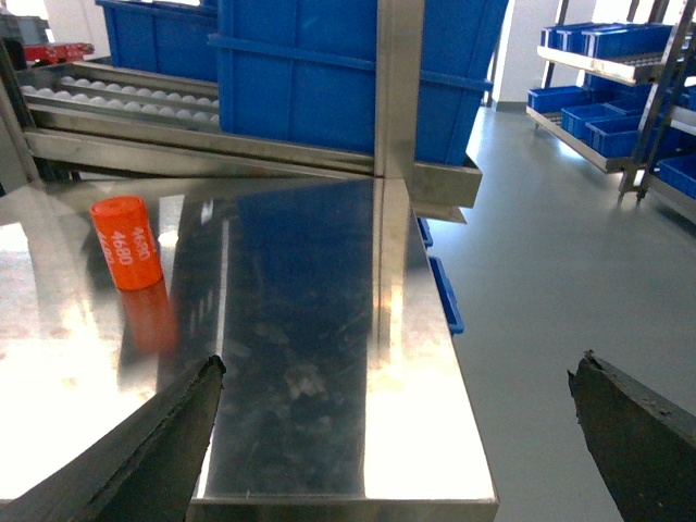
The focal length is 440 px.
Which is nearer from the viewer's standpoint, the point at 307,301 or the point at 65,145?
the point at 307,301

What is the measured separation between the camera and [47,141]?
2.315 ft

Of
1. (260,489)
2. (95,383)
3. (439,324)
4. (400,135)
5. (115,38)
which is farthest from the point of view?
(115,38)

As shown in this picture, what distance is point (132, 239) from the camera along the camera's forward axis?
40.7cm

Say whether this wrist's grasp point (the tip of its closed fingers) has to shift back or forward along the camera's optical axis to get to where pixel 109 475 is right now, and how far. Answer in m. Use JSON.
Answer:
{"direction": "back", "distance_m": 0.035}

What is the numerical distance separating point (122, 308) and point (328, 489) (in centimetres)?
27.0

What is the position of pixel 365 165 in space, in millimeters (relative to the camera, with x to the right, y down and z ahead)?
(17, -184, 773)

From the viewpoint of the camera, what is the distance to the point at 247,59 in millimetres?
724

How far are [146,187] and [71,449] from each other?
51.3 centimetres

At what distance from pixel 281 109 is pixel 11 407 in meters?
0.61

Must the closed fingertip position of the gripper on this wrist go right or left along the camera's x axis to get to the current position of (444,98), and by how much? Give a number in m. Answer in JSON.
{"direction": "right", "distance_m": 0.142}

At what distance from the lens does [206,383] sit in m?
0.09

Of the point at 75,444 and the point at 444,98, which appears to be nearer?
the point at 75,444

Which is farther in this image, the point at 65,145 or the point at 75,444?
the point at 65,145

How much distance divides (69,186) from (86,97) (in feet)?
1.14

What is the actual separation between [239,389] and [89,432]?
0.324 ft

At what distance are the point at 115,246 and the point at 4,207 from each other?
14.49 inches

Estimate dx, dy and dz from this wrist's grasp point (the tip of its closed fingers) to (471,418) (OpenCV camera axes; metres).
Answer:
(0.070, 0.080, 0.196)

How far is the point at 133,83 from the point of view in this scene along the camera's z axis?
1.11 meters

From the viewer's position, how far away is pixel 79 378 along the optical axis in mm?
325

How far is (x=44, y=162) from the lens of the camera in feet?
2.42

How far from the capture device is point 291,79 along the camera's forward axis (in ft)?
2.42

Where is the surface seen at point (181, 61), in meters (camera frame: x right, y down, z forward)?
(-0.468, -0.555, 1.148)

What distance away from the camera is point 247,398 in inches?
12.26

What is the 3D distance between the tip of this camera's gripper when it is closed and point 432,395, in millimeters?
230

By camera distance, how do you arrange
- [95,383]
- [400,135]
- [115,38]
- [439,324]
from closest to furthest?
[95,383] → [439,324] → [400,135] → [115,38]

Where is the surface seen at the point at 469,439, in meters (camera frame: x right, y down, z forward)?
(0.073, 0.112, 0.281)
